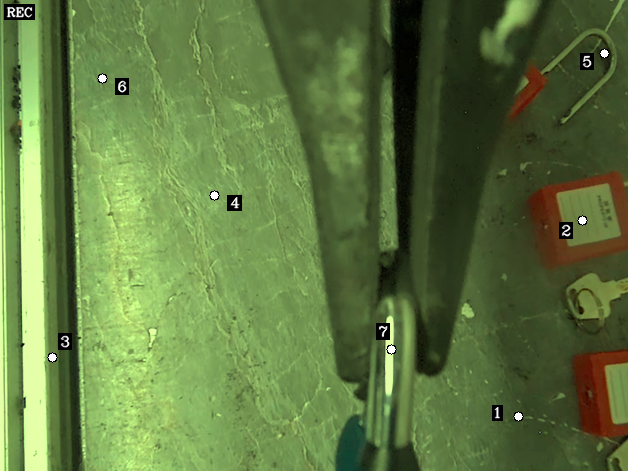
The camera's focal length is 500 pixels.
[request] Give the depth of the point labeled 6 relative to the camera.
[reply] Approx. 285 millimetres
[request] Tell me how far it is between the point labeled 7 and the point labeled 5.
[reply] Approx. 295 millimetres
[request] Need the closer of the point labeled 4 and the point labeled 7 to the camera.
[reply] The point labeled 7
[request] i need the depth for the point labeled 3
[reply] Approx. 254 millimetres
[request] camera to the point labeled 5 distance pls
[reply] Approx. 289 millimetres
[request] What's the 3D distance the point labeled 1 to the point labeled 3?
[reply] Approx. 234 millimetres
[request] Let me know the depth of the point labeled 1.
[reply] Approx. 243 millimetres
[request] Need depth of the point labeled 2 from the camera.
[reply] Approx. 245 millimetres
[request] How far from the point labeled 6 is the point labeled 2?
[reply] Approx. 259 millimetres
